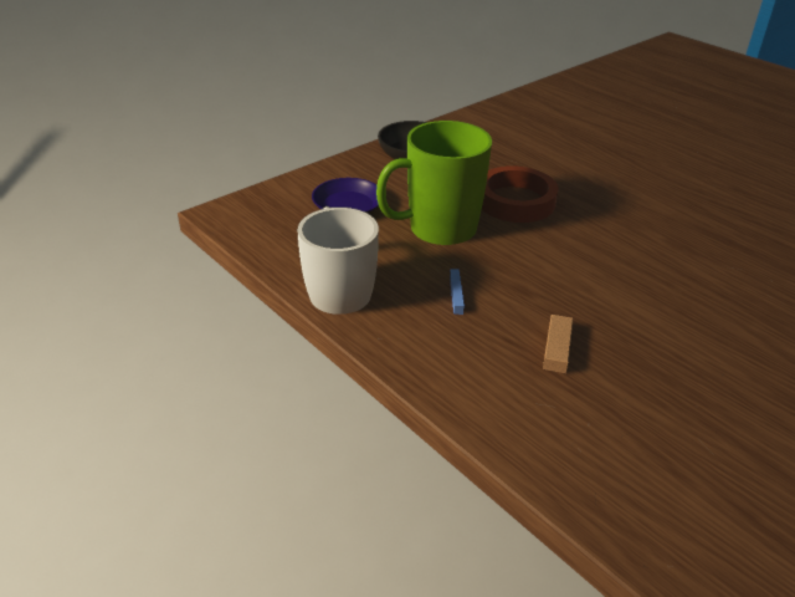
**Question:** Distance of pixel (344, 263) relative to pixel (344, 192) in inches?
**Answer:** 10.0 inches

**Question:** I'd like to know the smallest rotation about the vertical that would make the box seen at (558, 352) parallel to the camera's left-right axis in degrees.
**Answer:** 75°

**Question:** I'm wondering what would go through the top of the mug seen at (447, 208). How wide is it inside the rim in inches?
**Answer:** 3.4 inches

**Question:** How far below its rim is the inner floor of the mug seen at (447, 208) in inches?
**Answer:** 4.4 inches

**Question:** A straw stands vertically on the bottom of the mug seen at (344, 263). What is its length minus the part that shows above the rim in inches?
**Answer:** 3.0 inches

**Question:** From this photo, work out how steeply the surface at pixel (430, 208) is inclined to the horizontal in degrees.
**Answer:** 86°

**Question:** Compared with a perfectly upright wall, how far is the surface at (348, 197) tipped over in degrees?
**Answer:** 89°

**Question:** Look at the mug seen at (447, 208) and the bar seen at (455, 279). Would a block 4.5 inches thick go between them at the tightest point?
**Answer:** nope

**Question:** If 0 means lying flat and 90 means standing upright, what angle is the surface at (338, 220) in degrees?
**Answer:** 89°

